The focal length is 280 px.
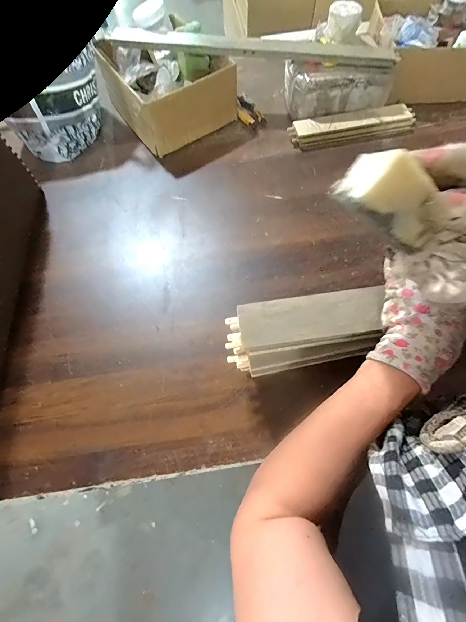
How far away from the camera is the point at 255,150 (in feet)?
2.224

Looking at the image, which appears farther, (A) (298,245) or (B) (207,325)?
(A) (298,245)

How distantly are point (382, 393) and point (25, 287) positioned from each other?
63.0 cm

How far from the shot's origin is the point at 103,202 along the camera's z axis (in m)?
0.631

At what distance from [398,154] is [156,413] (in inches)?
17.23

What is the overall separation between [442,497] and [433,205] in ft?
0.637

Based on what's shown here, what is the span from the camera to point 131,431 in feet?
1.420

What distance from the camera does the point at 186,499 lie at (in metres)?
1.069

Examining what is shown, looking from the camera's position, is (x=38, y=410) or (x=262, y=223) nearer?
(x=38, y=410)

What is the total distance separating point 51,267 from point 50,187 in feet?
0.736

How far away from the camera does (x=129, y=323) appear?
0.515m

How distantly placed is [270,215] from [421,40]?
0.505 m

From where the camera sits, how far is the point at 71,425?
0.442 metres

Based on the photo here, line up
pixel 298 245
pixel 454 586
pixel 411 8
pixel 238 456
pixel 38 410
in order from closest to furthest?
pixel 454 586, pixel 238 456, pixel 38 410, pixel 298 245, pixel 411 8

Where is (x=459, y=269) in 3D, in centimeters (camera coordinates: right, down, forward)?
(16.3, -3.0, 19.9)

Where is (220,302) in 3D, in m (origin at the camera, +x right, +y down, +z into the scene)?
(-0.023, -0.016, 0.516)

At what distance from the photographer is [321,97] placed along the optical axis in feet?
2.117

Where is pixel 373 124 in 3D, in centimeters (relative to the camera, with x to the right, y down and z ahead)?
(33.9, -44.8, 66.6)

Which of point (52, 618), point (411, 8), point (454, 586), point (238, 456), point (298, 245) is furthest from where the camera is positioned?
point (52, 618)

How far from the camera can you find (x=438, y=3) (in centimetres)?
70.8

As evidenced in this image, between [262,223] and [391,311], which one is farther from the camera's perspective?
[262,223]

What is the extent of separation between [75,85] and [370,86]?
2.209 ft

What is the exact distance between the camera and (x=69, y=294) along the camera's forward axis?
535 millimetres
